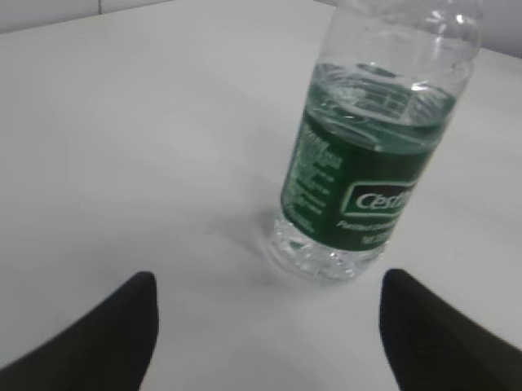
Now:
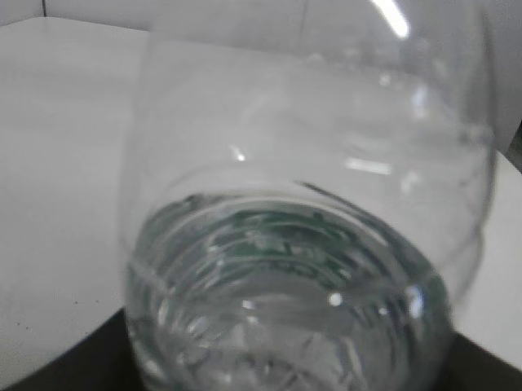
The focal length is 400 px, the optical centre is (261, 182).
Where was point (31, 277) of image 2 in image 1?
[254, 126]
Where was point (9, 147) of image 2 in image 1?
[238, 66]
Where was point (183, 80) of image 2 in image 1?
[352, 44]
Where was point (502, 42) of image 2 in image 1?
out of view
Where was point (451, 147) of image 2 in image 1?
out of view
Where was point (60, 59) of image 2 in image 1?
[265, 19]
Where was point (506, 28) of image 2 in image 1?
out of view
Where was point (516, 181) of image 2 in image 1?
out of view
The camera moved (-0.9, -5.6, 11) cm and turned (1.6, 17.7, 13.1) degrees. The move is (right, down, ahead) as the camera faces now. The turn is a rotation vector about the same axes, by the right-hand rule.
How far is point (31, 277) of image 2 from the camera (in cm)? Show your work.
Same point in image 1: (254, 126)
Lens distortion: small
Without the rotation = (254, 126) rotated by (-1.6, -17.7, -13.1) degrees = (115, 152)
Disparity in y = 152 - 277 = -125 px
Pixels from centre = 152 - 182 = -30 px
Depth = (focal length * move down - pixels from centre * move ahead) / disparity = (400 * (-5.6) - (-30) * 11) / (-125) = (-2240 - (-330)) / (-125) = -1910 / (-125) = 15.3 cm
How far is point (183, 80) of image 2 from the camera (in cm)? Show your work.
Same point in image 1: (352, 44)
Lens distortion: small
Without the rotation = (352, 44) rotated by (-1.6, -17.7, -13.1) degrees = (196, 55)
Disparity in y = 55 - 80 = -25 px
Pixels from centre = 55 - 182 = -127 px
Depth = (focal length * move down - pixels from centre * move ahead) / disparity = (400 * (-5.6) - (-127) * 11) / (-25) = (-2240 - (-1397)) / (-25) = -843 / (-25) = 33.7 cm
